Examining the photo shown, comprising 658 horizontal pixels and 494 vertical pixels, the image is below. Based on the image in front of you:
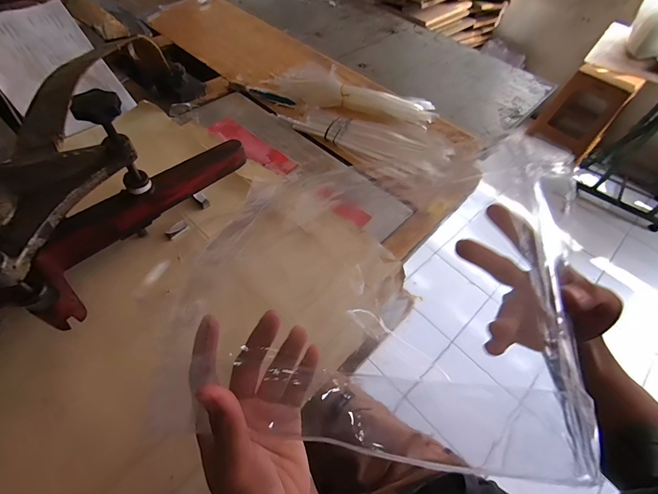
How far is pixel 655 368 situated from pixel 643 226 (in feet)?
3.282

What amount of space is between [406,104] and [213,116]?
1.125 feet

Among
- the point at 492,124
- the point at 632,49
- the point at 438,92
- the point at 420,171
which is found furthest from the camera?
the point at 632,49

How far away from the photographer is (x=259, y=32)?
748mm

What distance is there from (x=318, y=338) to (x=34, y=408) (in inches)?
10.15

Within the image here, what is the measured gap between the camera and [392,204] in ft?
1.488

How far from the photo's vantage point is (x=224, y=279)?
14.77 inches

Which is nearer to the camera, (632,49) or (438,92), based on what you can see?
(438,92)

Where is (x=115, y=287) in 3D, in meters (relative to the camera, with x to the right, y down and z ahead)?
(-0.230, 0.043, 0.341)

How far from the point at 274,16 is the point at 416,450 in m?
1.387

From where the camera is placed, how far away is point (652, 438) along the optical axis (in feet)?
0.992

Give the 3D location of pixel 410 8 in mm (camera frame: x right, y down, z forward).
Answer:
(446, -1308, 1735)

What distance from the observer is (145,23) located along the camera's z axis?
0.734 meters

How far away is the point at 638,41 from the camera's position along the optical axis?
1633 mm

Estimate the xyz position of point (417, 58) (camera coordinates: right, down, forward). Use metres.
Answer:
(0.223, -0.474, 0.793)

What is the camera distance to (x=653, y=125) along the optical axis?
190.9 centimetres

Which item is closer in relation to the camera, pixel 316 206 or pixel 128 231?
pixel 128 231

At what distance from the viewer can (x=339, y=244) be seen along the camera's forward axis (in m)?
0.400

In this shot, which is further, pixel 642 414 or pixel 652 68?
pixel 652 68

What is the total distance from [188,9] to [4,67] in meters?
0.469

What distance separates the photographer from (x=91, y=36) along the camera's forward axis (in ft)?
1.824

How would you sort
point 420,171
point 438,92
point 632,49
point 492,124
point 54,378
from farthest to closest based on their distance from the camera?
1. point 632,49
2. point 438,92
3. point 492,124
4. point 420,171
5. point 54,378

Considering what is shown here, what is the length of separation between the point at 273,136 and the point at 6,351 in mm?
418
